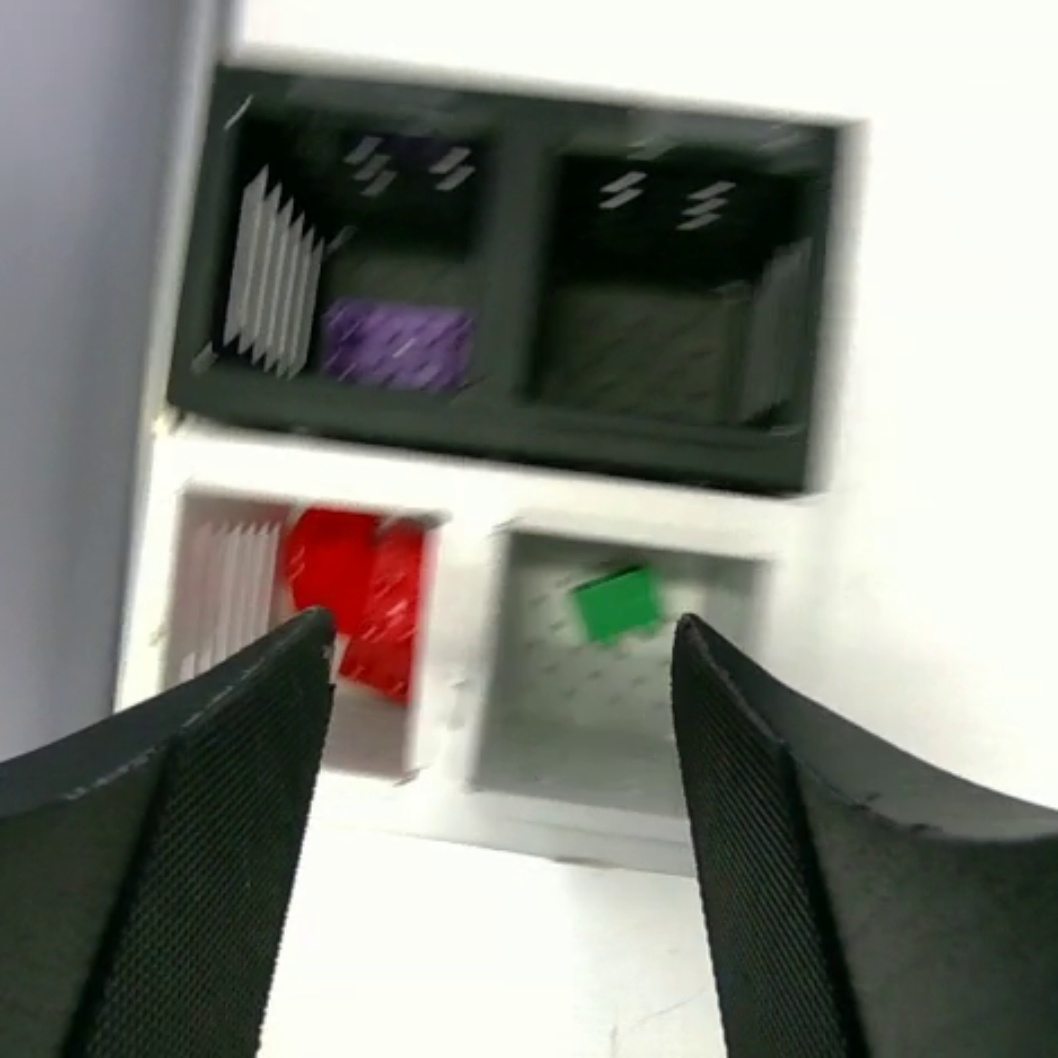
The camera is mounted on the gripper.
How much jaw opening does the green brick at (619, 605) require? 2.9 centimeters, roughly.
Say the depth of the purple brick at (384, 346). I'd estimate 33.8 centimeters.
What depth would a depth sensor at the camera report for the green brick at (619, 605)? Approximately 31.9 centimeters.
